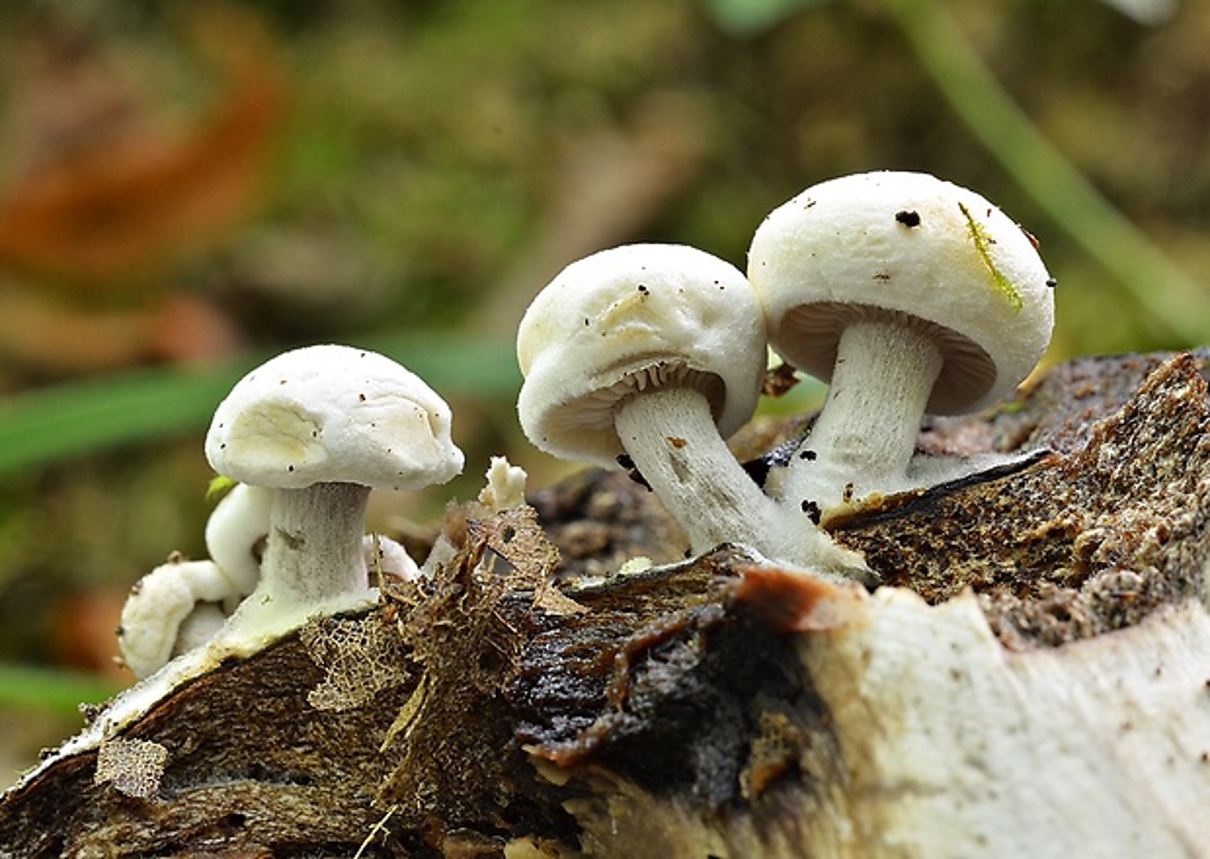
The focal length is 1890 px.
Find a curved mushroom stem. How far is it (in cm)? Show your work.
Position in the image: (717, 485)
Opposite edges: (621, 405), (865, 580)
Size in the image = sqrt((865 - 621)^2 + (580 - 405)^2) = 300 px
True size: about 2.5 cm
Depth = focal length * true size / size in the image = 1890 * 2.5 / 300 = 15.8 cm
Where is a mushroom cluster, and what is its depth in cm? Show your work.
Position in the image: (627, 407)
Opposite edges: (127, 602), (1041, 274)
Size in the image = sqrt((1041 - 127)^2 + (602 - 274)^2) = 971 px
True size: about 7.8 cm
Depth = focal length * true size / size in the image = 1890 * 7.8 / 971 = 15.2 cm
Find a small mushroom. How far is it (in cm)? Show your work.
Position in the image: (662, 389)
Opposite edges: (568, 268), (826, 569)
Size in the image = sqrt((826 - 568)^2 + (569 - 268)^2) = 396 px
True size: about 3.2 cm
Depth = focal length * true size / size in the image = 1890 * 3.2 / 396 = 15.3 cm
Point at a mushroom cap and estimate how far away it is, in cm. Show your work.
Position in the image: (904, 278)
Opposite edges: (756, 239), (1052, 321)
Size in the image = sqrt((1052 - 756)^2 + (321 - 239)^2) = 307 px
True size: about 2.4 cm
Depth = focal length * true size / size in the image = 1890 * 2.4 / 307 = 14.8 cm
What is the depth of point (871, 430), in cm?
15.6
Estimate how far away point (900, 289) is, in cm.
14.7
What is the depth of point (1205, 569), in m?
0.14
